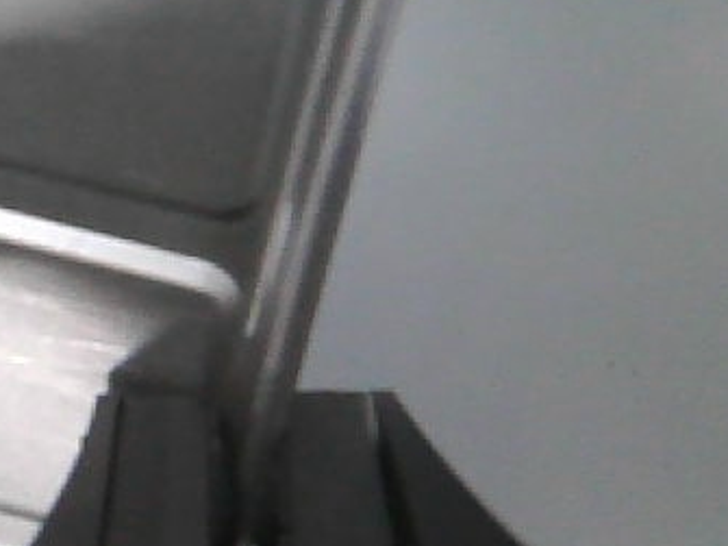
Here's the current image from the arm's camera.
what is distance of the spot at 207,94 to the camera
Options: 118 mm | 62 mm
118 mm
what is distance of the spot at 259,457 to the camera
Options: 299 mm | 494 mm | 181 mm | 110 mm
110 mm
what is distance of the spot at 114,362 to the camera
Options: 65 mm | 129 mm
129 mm
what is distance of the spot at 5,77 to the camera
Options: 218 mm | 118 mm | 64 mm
118 mm
